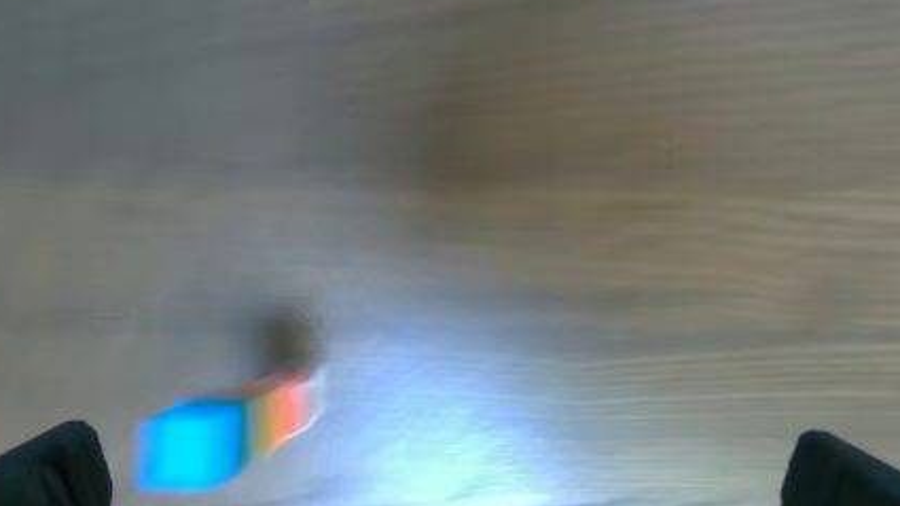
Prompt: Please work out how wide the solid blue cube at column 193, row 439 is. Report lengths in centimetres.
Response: 3.8cm

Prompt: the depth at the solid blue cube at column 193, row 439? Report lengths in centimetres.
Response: 25.0cm

